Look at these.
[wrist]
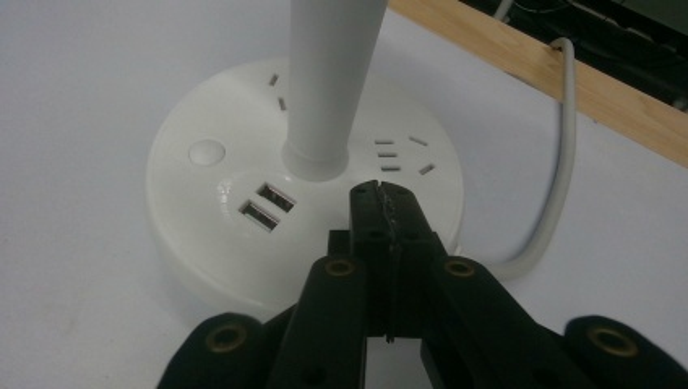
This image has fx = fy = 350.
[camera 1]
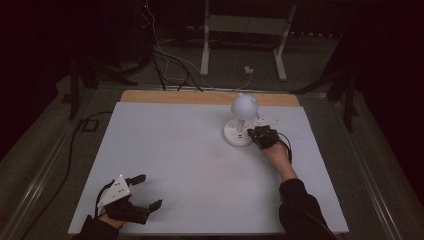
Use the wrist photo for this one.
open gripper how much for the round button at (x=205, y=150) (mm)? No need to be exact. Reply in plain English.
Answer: 12 mm, roughly.
